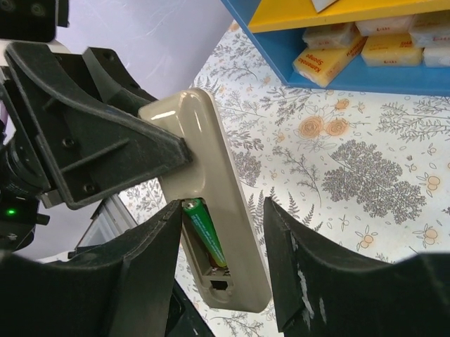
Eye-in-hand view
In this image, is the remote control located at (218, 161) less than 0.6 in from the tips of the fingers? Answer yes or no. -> no
